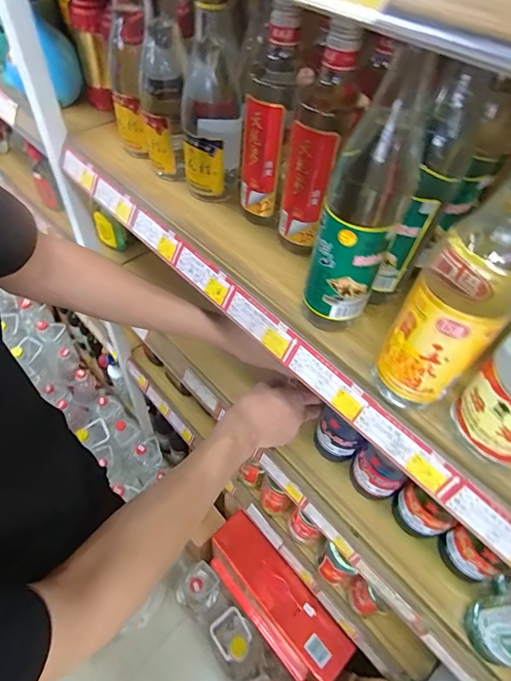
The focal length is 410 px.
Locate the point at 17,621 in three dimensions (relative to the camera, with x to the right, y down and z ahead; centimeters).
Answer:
(-16.2, 18.9, 28.2)

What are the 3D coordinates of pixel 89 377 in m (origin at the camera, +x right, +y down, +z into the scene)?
(-0.620, 0.136, 1.512)

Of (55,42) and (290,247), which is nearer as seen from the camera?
(290,247)

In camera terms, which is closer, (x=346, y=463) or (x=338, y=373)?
(x=338, y=373)

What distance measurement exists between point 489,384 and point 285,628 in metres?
0.775

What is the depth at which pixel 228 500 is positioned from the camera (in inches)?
45.73

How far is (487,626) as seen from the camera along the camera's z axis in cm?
48.3

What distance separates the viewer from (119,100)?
0.514m

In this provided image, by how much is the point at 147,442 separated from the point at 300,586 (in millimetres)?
727

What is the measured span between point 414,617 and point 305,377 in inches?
14.36

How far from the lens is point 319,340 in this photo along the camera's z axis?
1.354ft

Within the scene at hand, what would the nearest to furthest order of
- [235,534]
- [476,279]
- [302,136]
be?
[476,279], [302,136], [235,534]

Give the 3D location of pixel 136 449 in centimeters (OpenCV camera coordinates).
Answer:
(-40.8, 36.5, 140.4)

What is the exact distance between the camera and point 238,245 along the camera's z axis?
0.490 meters

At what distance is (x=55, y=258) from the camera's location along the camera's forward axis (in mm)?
463

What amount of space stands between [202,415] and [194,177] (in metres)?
0.623

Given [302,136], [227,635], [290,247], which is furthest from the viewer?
[227,635]

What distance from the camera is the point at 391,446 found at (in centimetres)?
37.6

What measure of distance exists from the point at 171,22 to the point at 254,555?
0.968 meters

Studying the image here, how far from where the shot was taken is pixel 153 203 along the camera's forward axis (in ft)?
1.732

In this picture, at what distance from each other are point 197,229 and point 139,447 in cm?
104.5

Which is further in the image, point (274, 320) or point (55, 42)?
point (55, 42)

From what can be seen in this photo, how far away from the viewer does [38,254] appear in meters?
0.449
